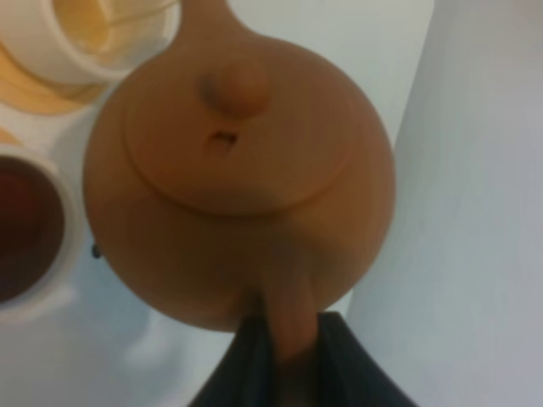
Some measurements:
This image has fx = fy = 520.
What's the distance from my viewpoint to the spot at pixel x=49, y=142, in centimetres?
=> 20.8 cm from the camera.
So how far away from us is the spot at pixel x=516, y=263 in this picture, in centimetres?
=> Estimated at 47.1 cm.
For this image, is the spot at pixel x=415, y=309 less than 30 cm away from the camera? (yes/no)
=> No
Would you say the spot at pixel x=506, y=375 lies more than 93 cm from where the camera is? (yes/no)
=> No
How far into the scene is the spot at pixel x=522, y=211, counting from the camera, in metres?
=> Looks like 0.474 m.
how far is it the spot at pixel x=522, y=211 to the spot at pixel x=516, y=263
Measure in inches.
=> Best guess: 1.9 in.
